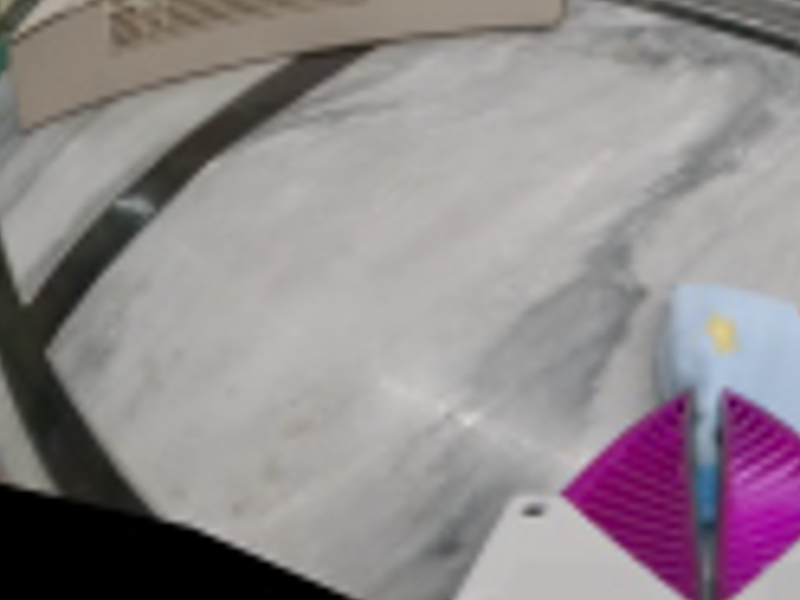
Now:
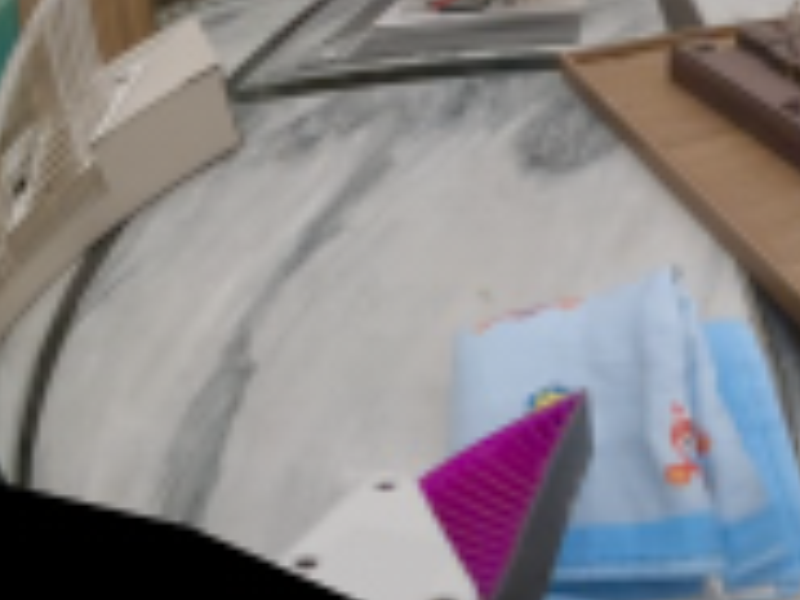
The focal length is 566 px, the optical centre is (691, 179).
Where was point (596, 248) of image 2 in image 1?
out of view
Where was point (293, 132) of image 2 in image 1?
[628, 39]
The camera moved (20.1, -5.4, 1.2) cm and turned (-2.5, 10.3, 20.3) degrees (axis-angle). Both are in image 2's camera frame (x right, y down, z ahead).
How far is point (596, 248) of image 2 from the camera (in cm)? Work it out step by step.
Same point in image 1: out of view, so can't triangulate
Depth by eye ≈ 33.7 cm
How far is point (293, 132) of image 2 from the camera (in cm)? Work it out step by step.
Same point in image 1: (628, 39)
Lens distortion: too large to triangulate
Depth by eye ≈ 43.6 cm
